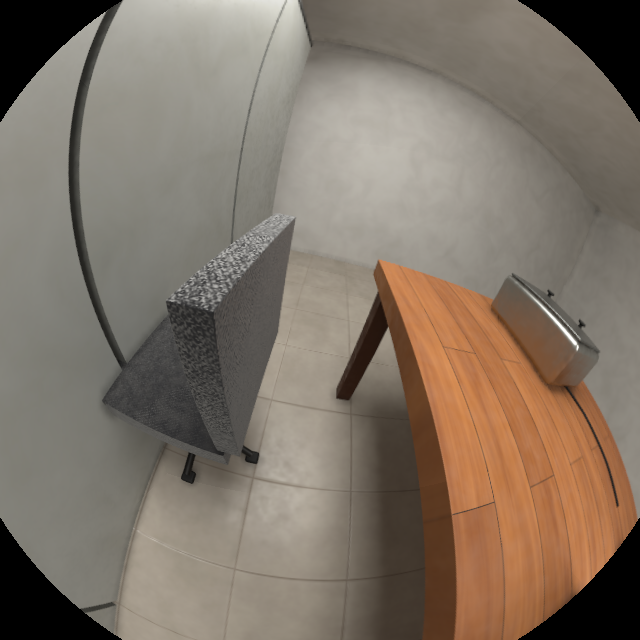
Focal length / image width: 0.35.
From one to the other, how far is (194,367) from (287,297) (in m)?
1.776

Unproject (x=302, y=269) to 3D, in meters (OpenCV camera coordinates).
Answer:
(-0.200, -0.576, 2.536)

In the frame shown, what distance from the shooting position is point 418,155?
2.058 meters

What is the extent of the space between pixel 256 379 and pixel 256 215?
4.787 feet

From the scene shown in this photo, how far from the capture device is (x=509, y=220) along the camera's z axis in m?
2.292

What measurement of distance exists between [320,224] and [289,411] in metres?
2.343

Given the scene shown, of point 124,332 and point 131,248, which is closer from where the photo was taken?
point 131,248

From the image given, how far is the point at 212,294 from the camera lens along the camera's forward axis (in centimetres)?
22.0

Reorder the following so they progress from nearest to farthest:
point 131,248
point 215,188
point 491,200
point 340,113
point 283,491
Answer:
point 131,248 → point 283,491 → point 215,188 → point 340,113 → point 491,200

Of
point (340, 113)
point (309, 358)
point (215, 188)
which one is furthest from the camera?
point (340, 113)

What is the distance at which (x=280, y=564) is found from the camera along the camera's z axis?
50.5 cm

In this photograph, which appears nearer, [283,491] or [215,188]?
[283,491]

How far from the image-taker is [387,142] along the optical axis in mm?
2019

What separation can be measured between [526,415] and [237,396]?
27.17 inches

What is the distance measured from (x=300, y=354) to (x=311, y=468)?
2.476 ft

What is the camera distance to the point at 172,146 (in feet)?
1.518

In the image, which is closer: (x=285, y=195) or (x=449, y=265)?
(x=285, y=195)

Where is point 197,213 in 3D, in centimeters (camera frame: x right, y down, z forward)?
(-51.7, -44.9, 78.7)

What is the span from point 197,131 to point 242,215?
2.525 ft

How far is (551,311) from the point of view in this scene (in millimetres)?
527

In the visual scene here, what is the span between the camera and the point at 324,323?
181.7 cm

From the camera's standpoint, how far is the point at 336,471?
911 mm

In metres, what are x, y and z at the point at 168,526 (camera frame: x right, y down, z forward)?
(-0.621, 0.846, 0.495)
